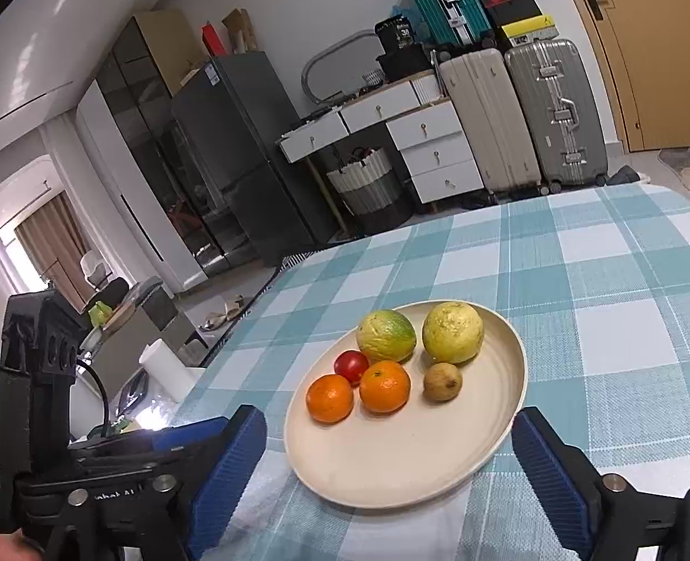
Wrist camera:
Query: Out of the point at <349, 328> and the point at <175, 247>, which is closer in?
Result: The point at <349, 328> is closest.
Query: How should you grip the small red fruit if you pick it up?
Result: Gently, so it isn't crushed
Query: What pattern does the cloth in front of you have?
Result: Blue-green and white checks
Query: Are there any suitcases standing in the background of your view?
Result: Yes
Query: How far back from the lens is the point at <506, 551>?
Result: Around 13.6 cm.
Query: Along the camera's viewing axis, how much farther is the point at <337, 192> than the point at <498, 484>?
Result: The gap is 217.8 cm.
Query: How far from the camera would you say the cream plate at pixel <400, 456> is?
Result: Looks like 23.2 cm.
